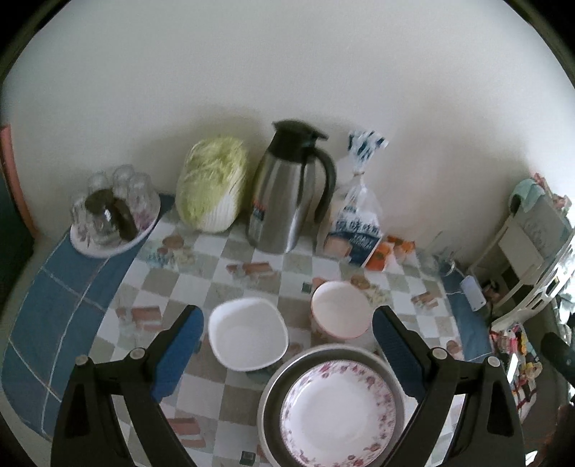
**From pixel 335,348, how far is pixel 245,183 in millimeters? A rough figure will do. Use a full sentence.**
The Euclidean distance from pixel 335,348 to pixel 245,183 measures 353 millimeters.

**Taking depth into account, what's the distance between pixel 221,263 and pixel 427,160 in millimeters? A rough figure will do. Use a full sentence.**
Pixel 221,263 and pixel 427,160 sit about 542 millimeters from each other.

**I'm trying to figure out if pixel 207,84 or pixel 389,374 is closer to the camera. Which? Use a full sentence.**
Looking at pixel 207,84 and pixel 389,374, what sits nearer the lens is pixel 389,374.

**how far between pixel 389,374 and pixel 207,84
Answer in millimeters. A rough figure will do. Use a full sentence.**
A straight line from pixel 389,374 to pixel 207,84 would be 653 millimeters long.

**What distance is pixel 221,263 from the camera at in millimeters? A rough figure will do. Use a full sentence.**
The camera is separated from pixel 221,263 by 442 millimeters.

